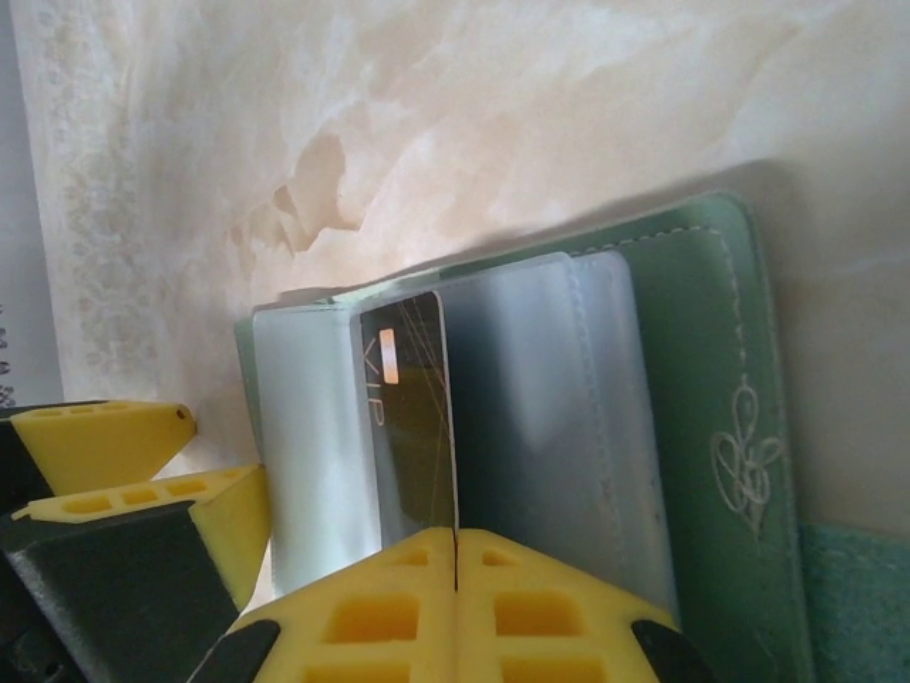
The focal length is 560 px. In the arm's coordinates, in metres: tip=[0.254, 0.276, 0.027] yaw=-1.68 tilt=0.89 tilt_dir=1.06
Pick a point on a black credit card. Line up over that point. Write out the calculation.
Black credit card: pixel (405, 366)
Spot straight below the gripper: (505, 537)
Gap right in the picture: about -0.022 m
Gap up in the picture: about 0.030 m
Picture right, in the arm's axes = (cos(yaw), sin(yaw)) = (cos(-1.68), sin(-1.68)) = (-0.109, -0.994)
Picture up, in the arm's axes = (-sin(yaw), cos(yaw)) = (0.994, -0.109)
Move = gap right * picture right + gap up * picture up = -0.022 * (-0.109, -0.994) + 0.030 * (0.994, -0.109) = (0.032, 0.019) m
Target = tip + move = (0.254, 0.276) + (0.032, 0.019) = (0.286, 0.295) m
Length of the move = sqrt(0.032^2 + 0.019^2) = 0.037 m
Lined up before moving (within 0.02 m)? 0.037 >= 0.02, so no
